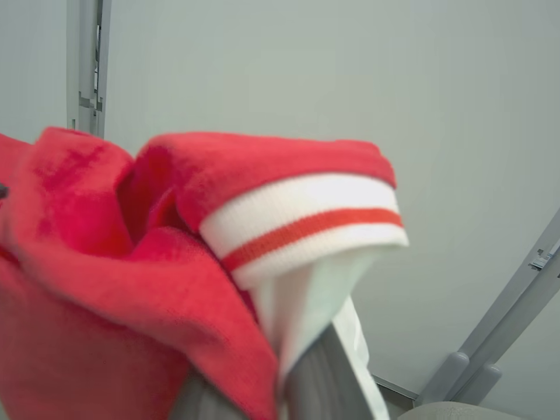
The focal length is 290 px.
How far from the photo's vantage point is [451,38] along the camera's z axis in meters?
0.47

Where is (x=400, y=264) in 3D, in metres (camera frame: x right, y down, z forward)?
(0.251, 0.115, 0.615)

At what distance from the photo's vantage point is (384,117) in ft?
1.75

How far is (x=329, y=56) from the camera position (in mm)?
519

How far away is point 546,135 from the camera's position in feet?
1.58

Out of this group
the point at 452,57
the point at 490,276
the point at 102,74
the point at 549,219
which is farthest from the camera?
the point at 102,74

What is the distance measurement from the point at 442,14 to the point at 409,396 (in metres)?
0.81

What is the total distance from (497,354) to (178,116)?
34.02 inches

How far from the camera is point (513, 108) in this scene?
478mm

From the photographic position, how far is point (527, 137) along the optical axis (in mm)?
488

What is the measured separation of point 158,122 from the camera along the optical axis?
66.2 cm

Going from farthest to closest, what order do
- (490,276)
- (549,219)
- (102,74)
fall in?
1. (102,74)
2. (490,276)
3. (549,219)

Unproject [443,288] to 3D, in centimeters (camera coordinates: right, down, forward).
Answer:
(33.4, 16.2, 60.6)

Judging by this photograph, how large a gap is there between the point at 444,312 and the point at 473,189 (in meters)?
0.27

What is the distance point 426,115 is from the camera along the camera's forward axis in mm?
515

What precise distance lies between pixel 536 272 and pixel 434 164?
28.3 centimetres

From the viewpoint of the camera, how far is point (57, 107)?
0.54m

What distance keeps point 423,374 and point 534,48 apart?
0.68 meters

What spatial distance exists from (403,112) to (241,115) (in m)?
0.31

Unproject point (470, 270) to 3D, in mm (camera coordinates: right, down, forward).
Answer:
(375, 119, 582)

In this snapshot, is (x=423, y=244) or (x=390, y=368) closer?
(x=423, y=244)

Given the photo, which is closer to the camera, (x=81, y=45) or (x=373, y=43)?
(x=373, y=43)
